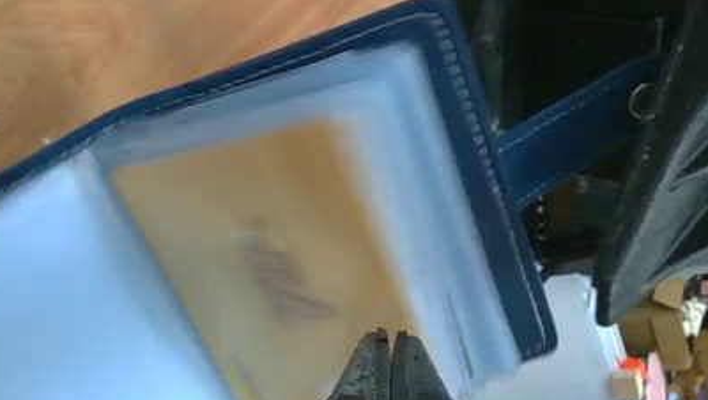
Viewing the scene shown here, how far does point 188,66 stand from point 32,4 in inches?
3.03

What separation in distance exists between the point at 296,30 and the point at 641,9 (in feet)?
0.809

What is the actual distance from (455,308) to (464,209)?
2.2 cm

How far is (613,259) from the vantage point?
160mm

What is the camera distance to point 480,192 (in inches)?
6.49

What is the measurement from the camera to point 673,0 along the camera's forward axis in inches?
7.89

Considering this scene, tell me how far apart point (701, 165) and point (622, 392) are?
30.56 inches

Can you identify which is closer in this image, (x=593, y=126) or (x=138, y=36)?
(x=593, y=126)

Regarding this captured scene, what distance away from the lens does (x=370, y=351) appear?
12.9cm

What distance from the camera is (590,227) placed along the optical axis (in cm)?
44.6

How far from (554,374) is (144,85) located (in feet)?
1.692

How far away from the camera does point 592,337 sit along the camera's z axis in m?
0.829

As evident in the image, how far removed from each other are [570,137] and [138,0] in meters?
0.207

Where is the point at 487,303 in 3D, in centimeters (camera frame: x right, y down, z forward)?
(3.1, 2.4, 17.4)

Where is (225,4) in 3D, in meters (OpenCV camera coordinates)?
(-0.060, -0.092, 0.375)

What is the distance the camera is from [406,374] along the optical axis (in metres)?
0.116

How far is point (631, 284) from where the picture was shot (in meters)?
0.166

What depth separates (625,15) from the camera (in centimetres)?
20.8

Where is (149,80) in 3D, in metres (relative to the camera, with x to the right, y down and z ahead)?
(-0.083, -0.048, 0.324)
